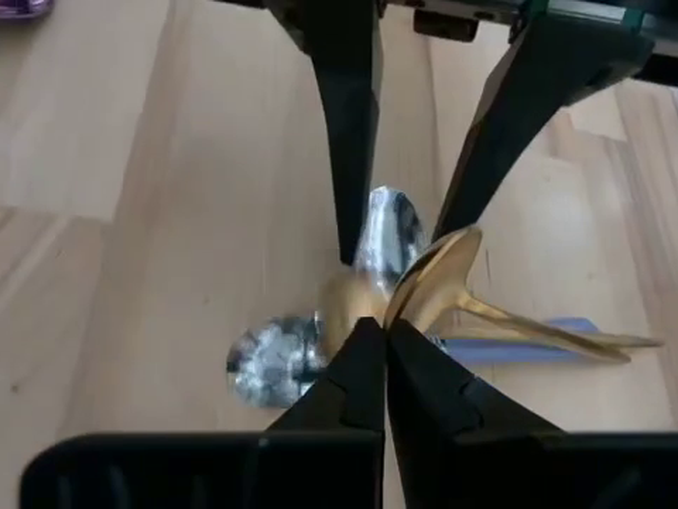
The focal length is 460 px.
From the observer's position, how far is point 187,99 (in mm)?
200

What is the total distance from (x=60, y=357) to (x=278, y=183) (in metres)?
0.103

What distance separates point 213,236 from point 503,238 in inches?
5.31

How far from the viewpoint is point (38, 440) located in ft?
0.449

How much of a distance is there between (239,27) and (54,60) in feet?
0.274

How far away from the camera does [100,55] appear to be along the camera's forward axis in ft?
0.643

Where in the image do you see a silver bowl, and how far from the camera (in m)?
[269, 354], 0.163 m

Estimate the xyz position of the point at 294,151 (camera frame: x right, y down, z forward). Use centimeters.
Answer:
(-2.0, -4.6, 20.5)

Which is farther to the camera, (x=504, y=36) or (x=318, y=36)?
(x=504, y=36)

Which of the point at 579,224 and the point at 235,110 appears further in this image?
the point at 579,224

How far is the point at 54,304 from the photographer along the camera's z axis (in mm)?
153

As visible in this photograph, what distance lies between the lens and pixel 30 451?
0.444ft

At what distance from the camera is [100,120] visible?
0.184 metres

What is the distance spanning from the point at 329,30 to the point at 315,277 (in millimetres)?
95

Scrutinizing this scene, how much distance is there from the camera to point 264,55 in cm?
22.3

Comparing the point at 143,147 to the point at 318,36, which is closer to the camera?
the point at 318,36

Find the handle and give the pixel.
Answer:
(561, 337)

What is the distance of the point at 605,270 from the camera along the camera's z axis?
233 millimetres

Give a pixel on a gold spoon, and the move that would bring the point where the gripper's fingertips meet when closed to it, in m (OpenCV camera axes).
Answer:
(441, 276), offset (0.014, -0.013, 0.010)

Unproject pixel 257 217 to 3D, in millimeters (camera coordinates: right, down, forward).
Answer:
(-33, -15, 187)
